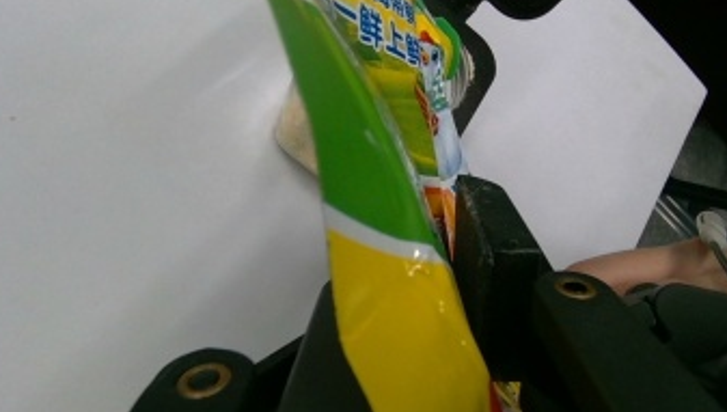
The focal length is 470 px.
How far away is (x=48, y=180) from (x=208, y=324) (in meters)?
0.095

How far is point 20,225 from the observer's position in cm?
20.6

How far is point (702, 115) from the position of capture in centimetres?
130.3

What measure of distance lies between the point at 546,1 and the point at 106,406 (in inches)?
9.99

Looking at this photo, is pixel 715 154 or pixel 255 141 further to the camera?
pixel 715 154

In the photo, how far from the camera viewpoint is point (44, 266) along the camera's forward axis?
0.205 metres

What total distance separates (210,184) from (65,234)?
6.4 centimetres

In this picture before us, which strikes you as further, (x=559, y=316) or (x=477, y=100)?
(x=477, y=100)

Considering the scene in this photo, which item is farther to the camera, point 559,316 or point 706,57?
point 706,57

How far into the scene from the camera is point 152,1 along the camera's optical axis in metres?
0.252

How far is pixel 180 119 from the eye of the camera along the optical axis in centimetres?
24.1

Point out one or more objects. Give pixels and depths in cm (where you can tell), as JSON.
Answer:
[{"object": "pouch", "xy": [385, 221]}, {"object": "white sheet", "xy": [93, 167], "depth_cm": 22.2}]

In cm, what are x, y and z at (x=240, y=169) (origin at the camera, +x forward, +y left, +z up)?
(24.5, 6.3, 1.9)

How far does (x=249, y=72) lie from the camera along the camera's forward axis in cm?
26.0

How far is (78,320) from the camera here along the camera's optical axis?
0.204 m

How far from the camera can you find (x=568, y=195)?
31.9 cm

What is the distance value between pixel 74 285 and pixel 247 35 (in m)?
0.154

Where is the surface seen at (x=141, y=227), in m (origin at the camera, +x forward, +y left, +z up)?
(0.222, 0.102, -0.010)
